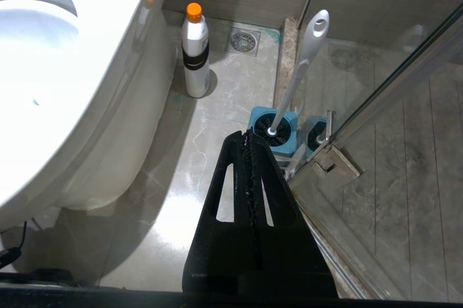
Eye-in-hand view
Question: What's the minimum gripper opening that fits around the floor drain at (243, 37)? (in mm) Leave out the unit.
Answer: 99

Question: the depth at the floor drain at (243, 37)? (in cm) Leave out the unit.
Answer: 91.8

